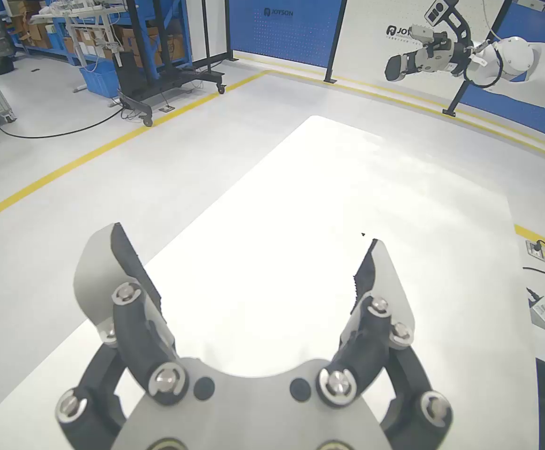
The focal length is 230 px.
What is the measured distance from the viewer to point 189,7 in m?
2.390

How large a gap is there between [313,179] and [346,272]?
0.247 meters

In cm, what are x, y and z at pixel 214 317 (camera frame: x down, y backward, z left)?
(12.5, -29.5, 7.8)

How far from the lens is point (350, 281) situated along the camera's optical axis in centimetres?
37.1

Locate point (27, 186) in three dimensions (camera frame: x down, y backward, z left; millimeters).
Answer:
(-249, -1245, 1568)

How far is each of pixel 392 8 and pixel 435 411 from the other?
320.1 cm

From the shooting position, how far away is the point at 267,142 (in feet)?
5.883

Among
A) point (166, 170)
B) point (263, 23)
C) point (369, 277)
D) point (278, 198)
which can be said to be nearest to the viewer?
point (369, 277)

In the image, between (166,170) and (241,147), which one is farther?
(241,147)

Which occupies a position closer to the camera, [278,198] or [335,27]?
[278,198]

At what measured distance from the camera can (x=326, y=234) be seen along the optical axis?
0.431 metres

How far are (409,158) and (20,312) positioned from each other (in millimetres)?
1532

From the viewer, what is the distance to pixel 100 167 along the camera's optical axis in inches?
55.70

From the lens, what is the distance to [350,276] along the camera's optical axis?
0.377m

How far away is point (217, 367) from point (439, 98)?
3.273 metres

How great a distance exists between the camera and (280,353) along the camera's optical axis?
280 mm

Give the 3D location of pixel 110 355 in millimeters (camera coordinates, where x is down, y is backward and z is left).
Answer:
(48, -74, 59)

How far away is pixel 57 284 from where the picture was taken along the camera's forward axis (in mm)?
876

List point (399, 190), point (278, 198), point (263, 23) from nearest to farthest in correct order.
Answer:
point (278, 198) < point (399, 190) < point (263, 23)

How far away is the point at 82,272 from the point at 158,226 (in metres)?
1.174

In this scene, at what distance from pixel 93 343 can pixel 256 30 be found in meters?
3.752

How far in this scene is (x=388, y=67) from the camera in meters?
0.567

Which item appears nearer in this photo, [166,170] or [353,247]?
[353,247]
